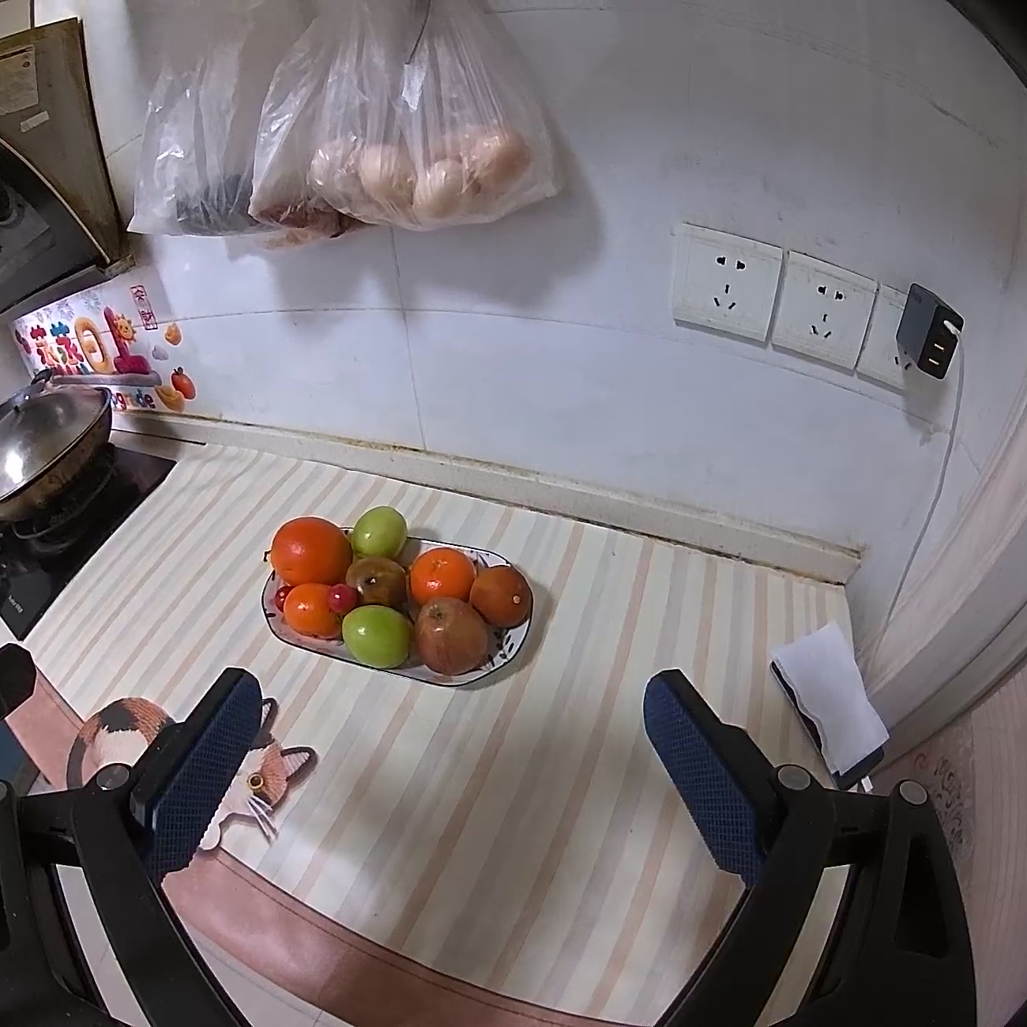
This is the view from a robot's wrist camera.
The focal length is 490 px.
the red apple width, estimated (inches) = 2.7
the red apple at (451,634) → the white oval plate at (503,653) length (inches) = 2.4
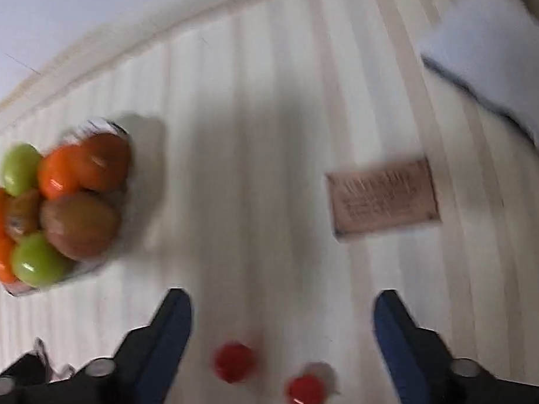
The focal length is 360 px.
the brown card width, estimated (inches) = 1.9
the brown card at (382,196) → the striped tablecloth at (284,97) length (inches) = 4.6
